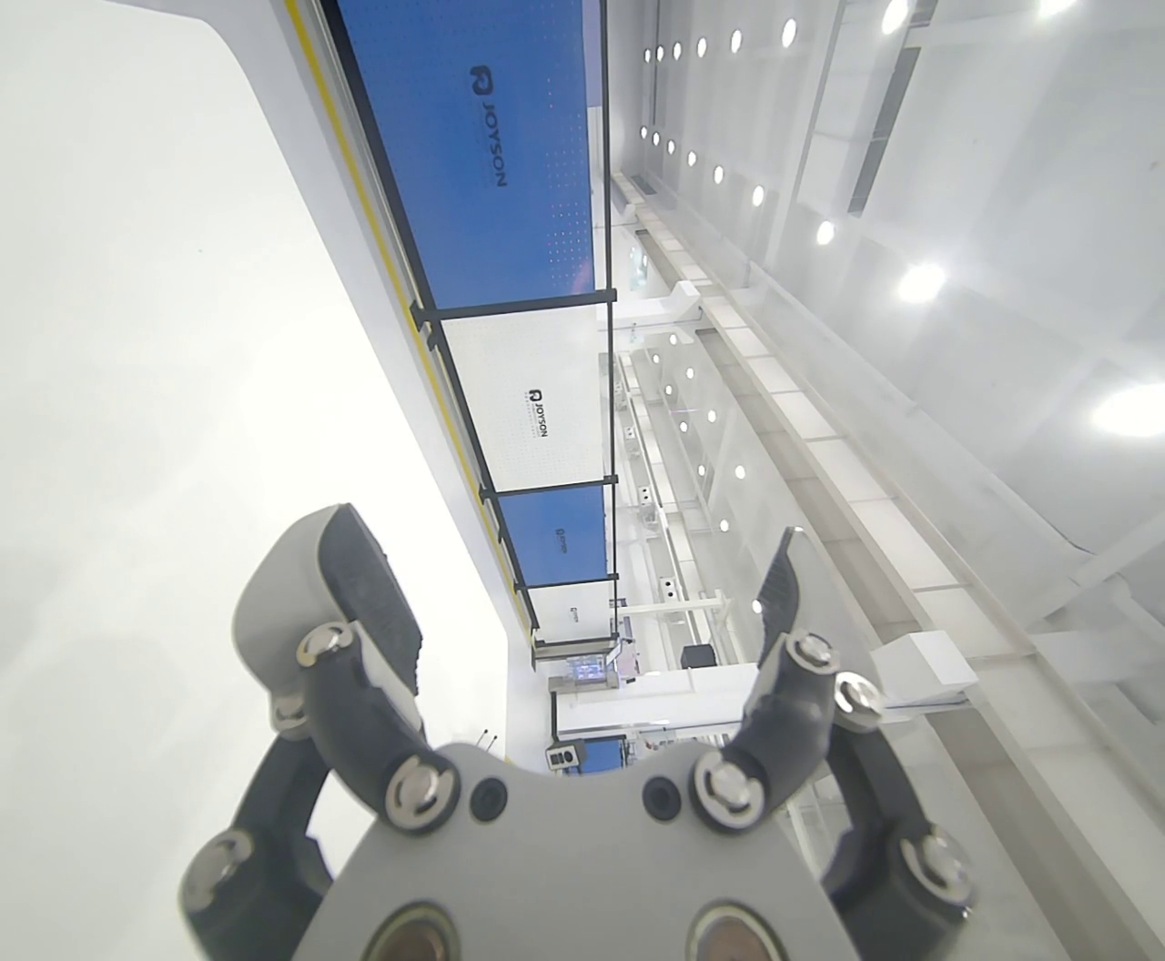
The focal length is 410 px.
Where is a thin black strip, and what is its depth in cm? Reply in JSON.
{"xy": [608, 295], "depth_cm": 211.7}
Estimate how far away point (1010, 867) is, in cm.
237.7
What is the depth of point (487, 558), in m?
3.008
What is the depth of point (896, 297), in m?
3.296
